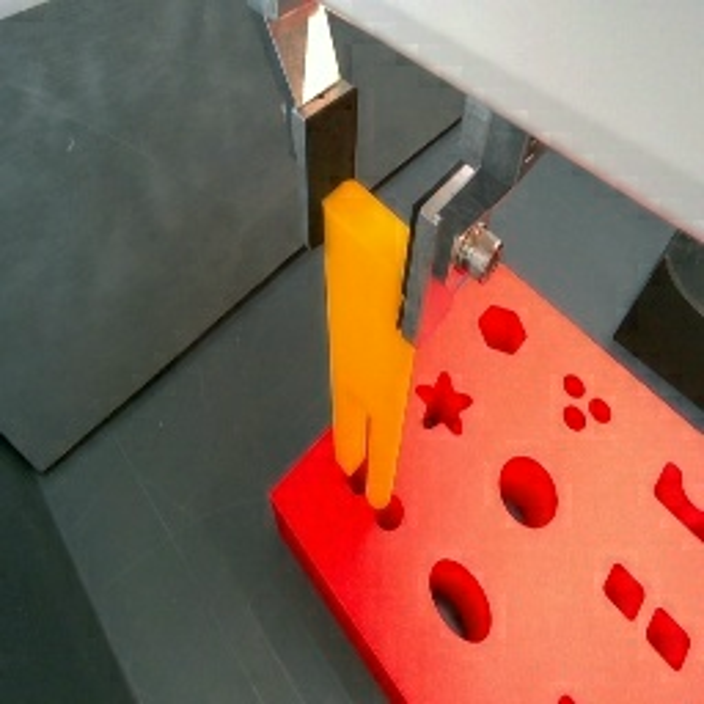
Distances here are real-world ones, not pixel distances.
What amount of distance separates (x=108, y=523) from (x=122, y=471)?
0.098 ft

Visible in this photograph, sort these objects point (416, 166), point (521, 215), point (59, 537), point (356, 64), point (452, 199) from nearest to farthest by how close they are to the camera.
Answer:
point (452, 199) < point (59, 537) < point (356, 64) < point (521, 215) < point (416, 166)

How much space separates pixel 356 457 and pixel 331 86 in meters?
0.152

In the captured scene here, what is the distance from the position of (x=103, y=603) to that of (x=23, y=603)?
0.058 meters

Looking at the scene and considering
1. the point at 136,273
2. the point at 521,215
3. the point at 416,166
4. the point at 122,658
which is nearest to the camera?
the point at 122,658

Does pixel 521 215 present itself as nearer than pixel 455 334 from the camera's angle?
No

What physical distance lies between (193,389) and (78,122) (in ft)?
0.551

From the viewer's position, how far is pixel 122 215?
326 mm

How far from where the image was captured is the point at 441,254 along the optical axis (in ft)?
0.367

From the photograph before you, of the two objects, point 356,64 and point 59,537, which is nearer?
point 59,537

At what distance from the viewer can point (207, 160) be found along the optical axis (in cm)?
35.8

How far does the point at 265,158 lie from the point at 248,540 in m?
0.246

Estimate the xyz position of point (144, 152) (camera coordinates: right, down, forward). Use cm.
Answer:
(-15.5, -11.8, 33.1)

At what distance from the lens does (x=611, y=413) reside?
0.952ft

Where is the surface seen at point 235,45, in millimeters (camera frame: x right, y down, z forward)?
(-93, -199, 366)

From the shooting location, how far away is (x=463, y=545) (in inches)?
9.81

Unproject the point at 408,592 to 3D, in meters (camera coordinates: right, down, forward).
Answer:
(0.036, 0.099, 0.238)

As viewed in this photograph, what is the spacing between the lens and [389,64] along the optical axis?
0.448m

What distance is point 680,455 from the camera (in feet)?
0.911

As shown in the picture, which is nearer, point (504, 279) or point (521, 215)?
point (504, 279)

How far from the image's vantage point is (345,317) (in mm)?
171

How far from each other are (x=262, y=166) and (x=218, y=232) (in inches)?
2.44

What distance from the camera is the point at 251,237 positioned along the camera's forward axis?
0.385m
